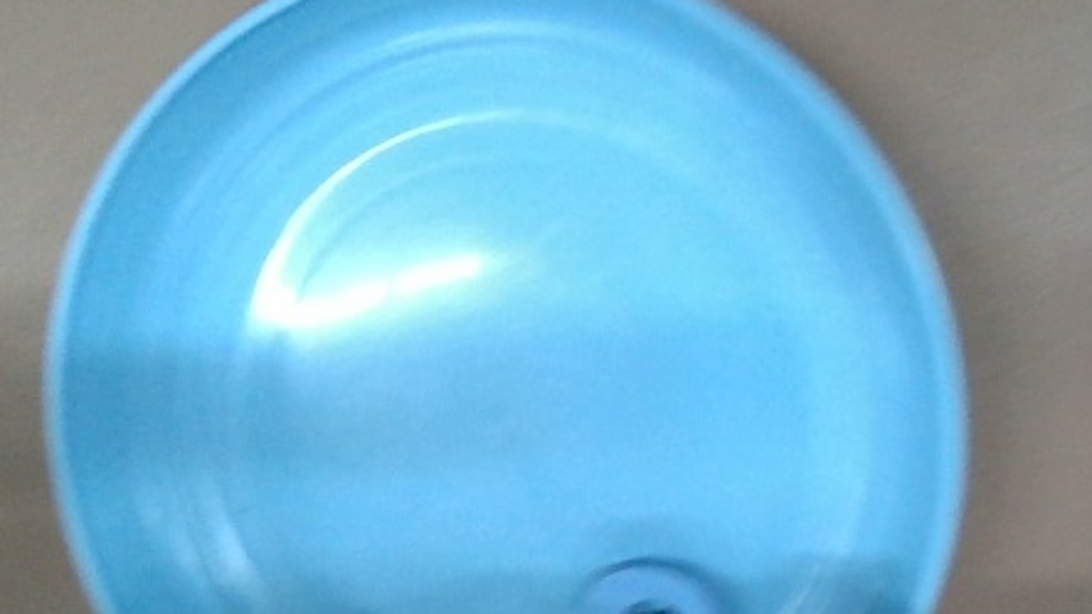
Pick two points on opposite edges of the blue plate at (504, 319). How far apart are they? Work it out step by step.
Real size ≈ 19.4 cm
Edge pixels: (48, 430), (950, 315)
Size in the image = sqrt((950 - 48)^2 + (430 - 315)^2) = 909 px
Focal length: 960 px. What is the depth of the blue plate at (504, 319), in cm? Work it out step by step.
Depth = focal length * real size / size in the image = 960 * 19.4 / 909 = 20.5 cm
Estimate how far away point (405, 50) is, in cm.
20.2
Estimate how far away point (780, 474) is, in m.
0.209
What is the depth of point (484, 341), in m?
0.216
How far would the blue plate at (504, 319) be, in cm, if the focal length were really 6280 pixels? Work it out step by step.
Depth = focal length * real size / size in the image = 6280 * 19.4 / 909 = 134.0 cm
